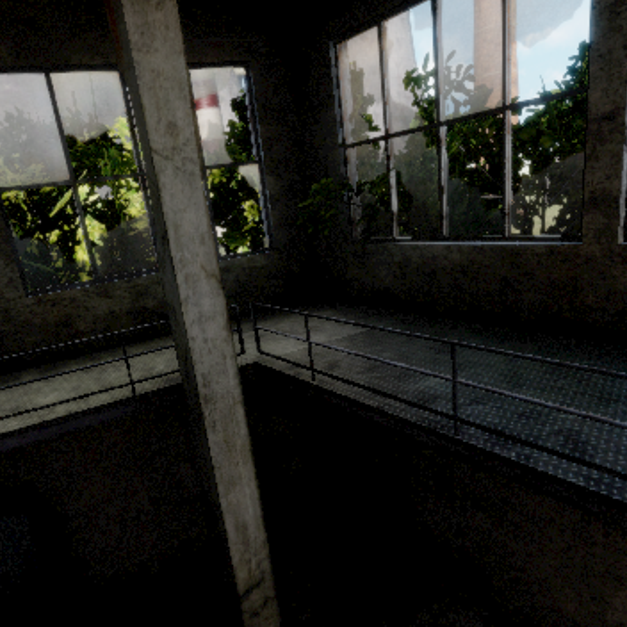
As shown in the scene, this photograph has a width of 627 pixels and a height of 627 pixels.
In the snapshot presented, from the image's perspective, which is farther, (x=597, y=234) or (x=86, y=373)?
(x=86, y=373)

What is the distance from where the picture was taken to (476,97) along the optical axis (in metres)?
8.27

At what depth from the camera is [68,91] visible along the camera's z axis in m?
67.9

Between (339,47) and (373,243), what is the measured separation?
102 inches

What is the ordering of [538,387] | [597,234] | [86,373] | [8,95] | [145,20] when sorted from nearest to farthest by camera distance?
[538,387] → [145,20] → [597,234] → [86,373] → [8,95]

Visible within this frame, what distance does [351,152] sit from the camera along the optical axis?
8.69 meters

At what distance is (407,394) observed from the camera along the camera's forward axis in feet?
15.9

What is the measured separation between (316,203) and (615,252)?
4.05m

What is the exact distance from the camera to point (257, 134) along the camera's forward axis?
9.01 metres

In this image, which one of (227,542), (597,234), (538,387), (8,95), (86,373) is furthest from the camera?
(8,95)

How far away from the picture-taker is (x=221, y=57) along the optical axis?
855cm

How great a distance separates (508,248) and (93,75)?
74.9 meters

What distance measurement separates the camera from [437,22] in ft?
22.4

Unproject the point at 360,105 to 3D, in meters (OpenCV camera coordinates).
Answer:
(1.56, -6.98, 21.38)

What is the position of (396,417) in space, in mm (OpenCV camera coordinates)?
(639, 837, 4416)

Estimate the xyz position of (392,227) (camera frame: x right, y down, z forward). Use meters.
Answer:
(1.04, -1.09, 8.01)

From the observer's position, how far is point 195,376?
5531 millimetres

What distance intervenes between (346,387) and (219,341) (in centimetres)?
136

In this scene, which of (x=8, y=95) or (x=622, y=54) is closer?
(x=622, y=54)

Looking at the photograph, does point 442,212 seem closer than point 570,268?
No

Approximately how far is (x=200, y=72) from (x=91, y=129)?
7468 cm

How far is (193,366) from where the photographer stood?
18.0 feet

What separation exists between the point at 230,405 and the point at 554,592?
457cm
